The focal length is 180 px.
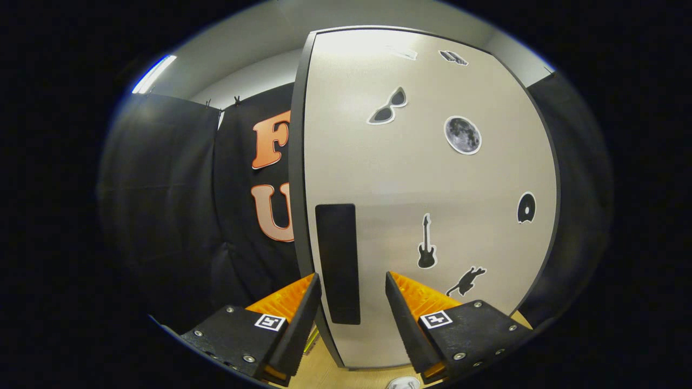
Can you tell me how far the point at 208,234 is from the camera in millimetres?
692

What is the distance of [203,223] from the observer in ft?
2.229

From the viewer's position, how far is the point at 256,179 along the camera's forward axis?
0.736m

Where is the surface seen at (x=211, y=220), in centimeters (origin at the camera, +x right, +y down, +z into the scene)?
(-74.5, 11.4, 72.4)

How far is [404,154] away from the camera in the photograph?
0.146 m

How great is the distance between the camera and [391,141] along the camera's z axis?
147mm

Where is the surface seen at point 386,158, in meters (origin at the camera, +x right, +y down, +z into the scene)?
(0.030, -0.043, 0.148)

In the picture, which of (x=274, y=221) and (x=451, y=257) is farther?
(x=274, y=221)

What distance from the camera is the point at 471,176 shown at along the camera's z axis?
0.444ft

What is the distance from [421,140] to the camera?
14.3 centimetres

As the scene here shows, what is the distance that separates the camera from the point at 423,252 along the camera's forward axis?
146mm

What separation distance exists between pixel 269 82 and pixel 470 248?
4.151 ft

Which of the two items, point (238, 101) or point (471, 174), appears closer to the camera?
point (471, 174)

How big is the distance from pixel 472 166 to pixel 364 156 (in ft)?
0.340

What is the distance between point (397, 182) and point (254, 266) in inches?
36.17

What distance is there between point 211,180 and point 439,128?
1055 mm

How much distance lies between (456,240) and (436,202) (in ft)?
0.155

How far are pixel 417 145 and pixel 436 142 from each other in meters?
0.019

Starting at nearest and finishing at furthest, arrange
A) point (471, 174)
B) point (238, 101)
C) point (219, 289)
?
1. point (471, 174)
2. point (219, 289)
3. point (238, 101)

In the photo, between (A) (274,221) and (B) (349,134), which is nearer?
(B) (349,134)

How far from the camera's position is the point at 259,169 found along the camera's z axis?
73.2 centimetres

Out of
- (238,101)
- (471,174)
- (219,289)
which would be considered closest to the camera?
(471,174)

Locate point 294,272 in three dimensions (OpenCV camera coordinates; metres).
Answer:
(-0.259, 0.371, 0.725)
